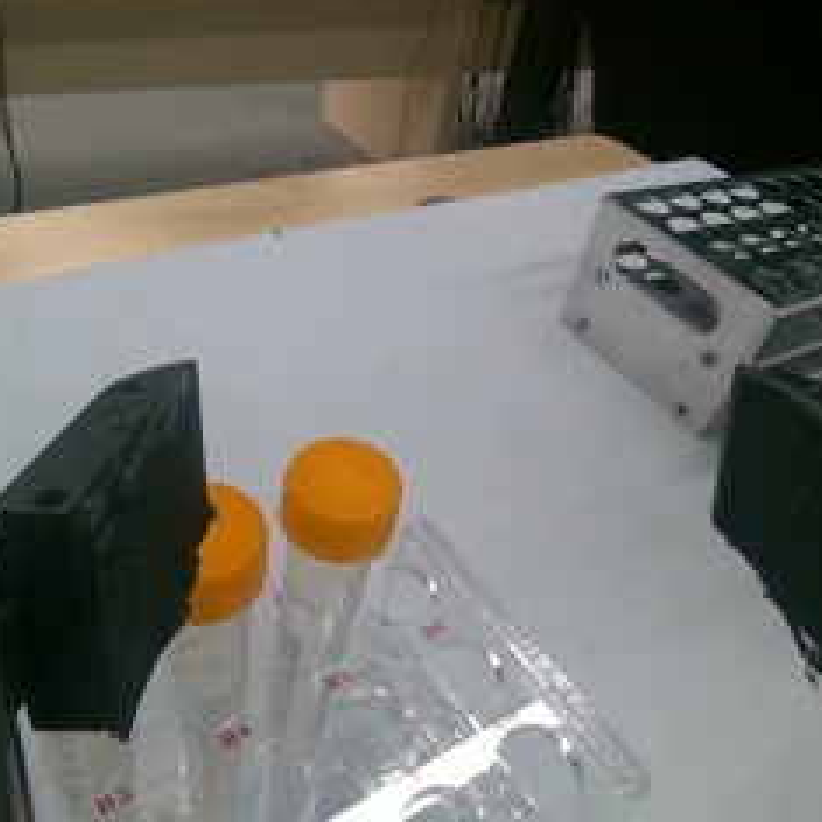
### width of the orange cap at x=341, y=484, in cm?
2.0 centimetres.

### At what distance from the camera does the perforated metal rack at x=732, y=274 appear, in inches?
12.7 inches.

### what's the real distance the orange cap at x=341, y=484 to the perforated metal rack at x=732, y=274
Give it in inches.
10.0 inches.

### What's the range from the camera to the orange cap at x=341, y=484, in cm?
13.2 centimetres.

